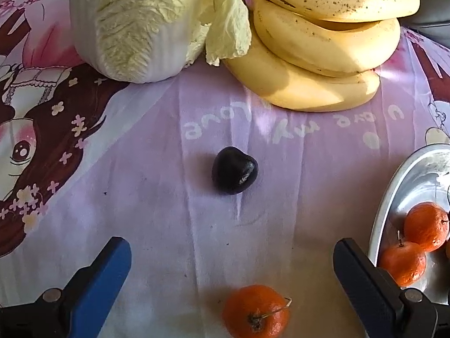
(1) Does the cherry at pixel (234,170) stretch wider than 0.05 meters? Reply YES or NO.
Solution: NO.
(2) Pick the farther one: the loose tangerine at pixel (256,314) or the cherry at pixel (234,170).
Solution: Between the loose tangerine at pixel (256,314) and the cherry at pixel (234,170), the more distant from the lens is the cherry.
